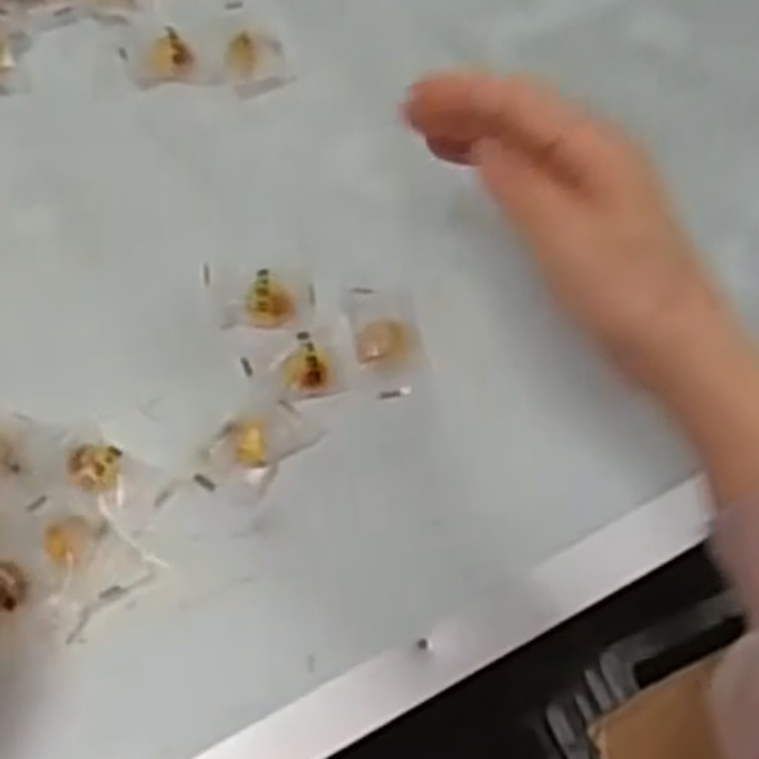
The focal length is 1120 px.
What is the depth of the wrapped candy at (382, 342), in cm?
48.6
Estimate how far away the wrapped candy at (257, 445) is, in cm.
46.4
